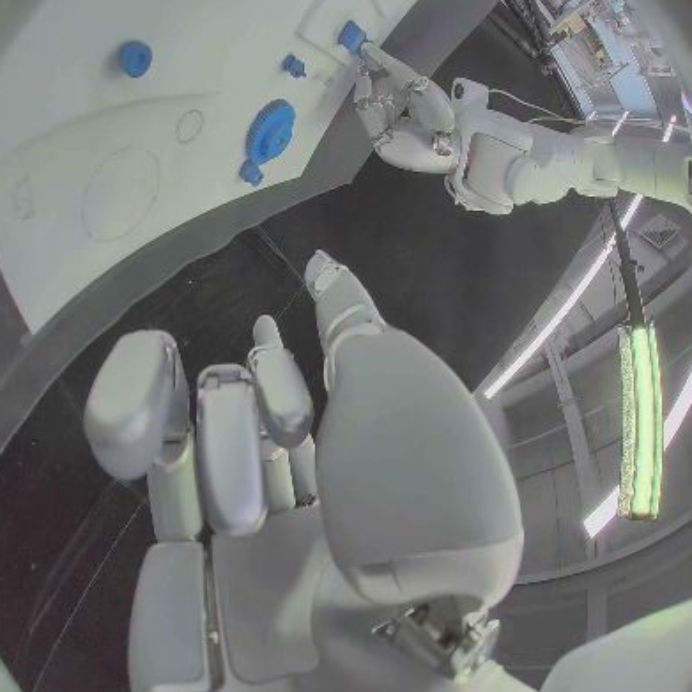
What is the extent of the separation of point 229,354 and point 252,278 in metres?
0.228

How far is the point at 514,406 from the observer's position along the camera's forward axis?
2397mm

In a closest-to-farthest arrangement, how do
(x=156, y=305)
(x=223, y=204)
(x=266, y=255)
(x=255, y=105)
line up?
(x=255, y=105), (x=223, y=204), (x=156, y=305), (x=266, y=255)

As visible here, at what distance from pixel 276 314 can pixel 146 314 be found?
0.433 metres

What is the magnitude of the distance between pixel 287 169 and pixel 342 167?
261 mm

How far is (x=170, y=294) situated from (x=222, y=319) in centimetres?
17.2

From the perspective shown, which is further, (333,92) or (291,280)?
(291,280)

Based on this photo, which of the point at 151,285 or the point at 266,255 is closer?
the point at 151,285

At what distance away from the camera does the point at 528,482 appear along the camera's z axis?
1.856 m

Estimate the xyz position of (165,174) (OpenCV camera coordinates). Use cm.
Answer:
(-14.4, -11.4, 14.2)

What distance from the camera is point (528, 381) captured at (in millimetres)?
2189

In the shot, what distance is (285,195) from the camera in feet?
1.240

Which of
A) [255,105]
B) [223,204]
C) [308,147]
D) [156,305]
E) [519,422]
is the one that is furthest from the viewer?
[519,422]

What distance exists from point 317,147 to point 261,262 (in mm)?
526

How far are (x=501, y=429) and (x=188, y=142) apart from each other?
9.593 feet

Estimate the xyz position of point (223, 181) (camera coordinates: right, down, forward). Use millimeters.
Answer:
(-129, -144, 215)

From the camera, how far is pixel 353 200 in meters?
0.787

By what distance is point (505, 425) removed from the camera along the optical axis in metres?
2.337

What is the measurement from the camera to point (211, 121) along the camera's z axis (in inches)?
5.72

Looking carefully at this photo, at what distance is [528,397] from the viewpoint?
7.330 feet

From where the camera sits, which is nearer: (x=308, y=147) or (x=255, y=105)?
(x=255, y=105)

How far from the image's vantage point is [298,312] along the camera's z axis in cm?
88.3

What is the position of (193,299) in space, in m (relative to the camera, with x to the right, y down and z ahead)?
(-0.454, -0.116, 0.623)
